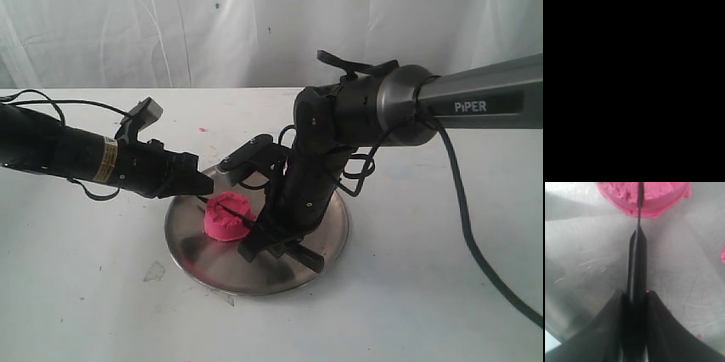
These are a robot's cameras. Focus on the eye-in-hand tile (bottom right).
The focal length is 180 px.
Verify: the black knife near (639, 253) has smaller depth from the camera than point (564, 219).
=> yep
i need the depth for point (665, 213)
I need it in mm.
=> 132 mm
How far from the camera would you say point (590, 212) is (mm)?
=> 133 mm
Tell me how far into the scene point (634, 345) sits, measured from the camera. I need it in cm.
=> 11.0 cm
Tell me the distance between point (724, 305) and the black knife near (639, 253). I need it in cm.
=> 7.8 cm
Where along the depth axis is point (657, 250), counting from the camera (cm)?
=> 13.6 cm
